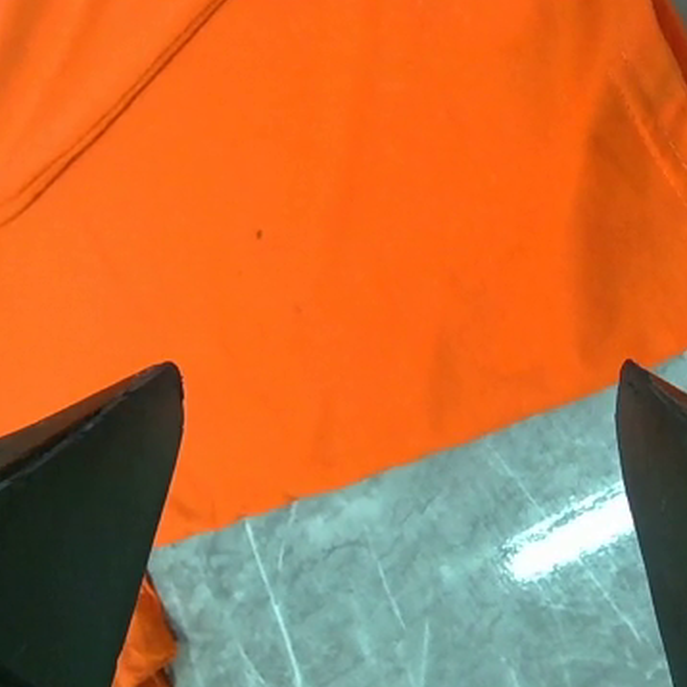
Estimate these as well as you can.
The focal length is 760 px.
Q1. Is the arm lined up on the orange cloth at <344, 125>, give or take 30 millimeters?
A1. nope

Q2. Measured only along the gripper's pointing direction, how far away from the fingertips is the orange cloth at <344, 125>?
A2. Estimated 15.0 centimeters.

